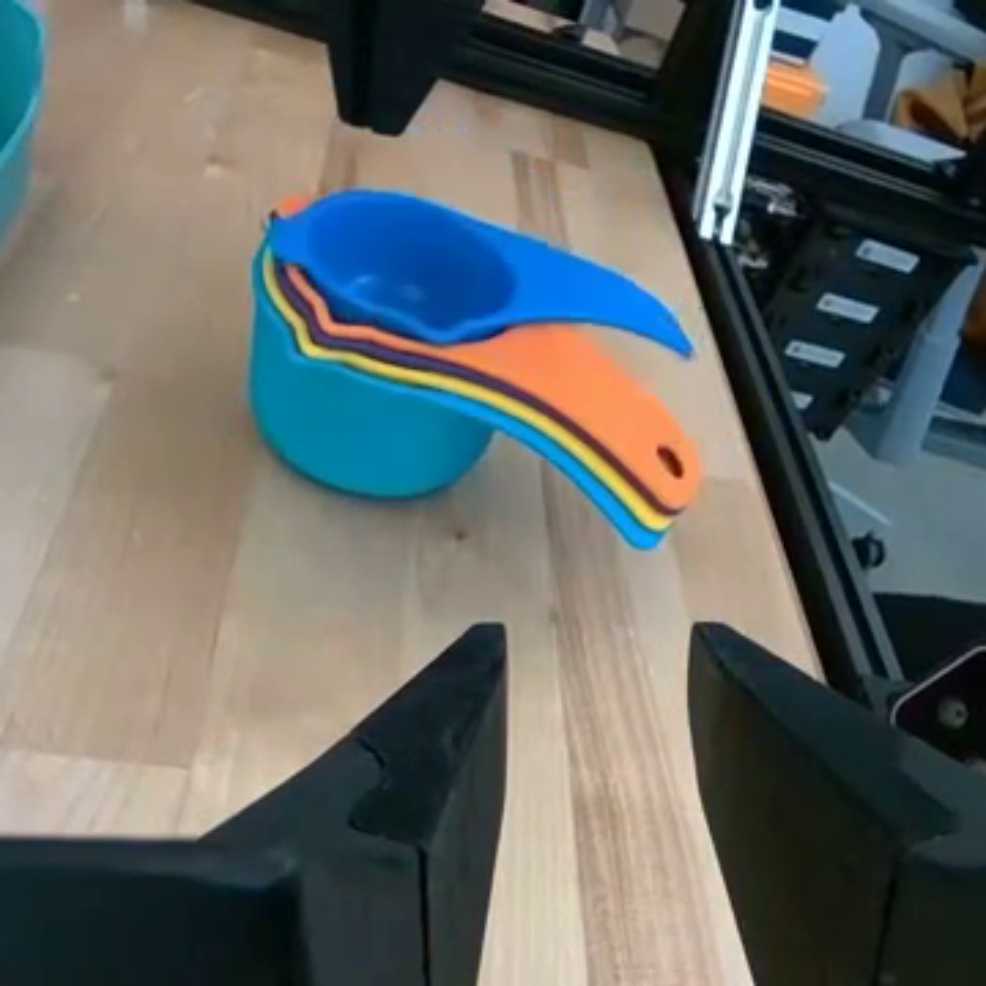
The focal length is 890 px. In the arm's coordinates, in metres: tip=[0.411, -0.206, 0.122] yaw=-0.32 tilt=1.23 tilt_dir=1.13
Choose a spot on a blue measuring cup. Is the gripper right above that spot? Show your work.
Blue measuring cup: at (428, 272)
Spot straight below the gripper: below the picture
Error right in the picture ≈ -0.022 m
Error up in the picture ≈ 0.180 m
Picture right, in the arm's axes = (cos(yaw), sin(yaw)) = (cos(-0.32), sin(-0.32)) = (0.949, -0.315)
Picture up, in the arm's axes = (-sin(yaw), cos(yaw)) = (0.315, 0.949)
Move = error right × picture right + error up × picture up = -0.022 × (0.949, -0.315) + 0.180 × (0.315, 0.949) = (0.036, 0.178) m
New position = tip + move = (0.411, -0.206) + (0.036, 0.178) = (0.447, -0.028) m
Length of the move = √(0.036² + 0.178²) = 0.182 m
Lined up (within 0.02 m)? 0.182 ≥ 0.02, so no
